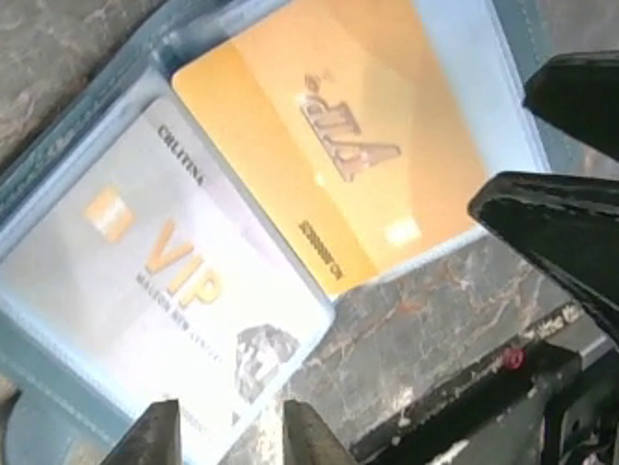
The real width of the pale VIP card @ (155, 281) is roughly 56 millimetres.
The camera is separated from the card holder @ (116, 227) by 181 millimetres.
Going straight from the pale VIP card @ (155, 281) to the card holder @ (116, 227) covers 18 millimetres.
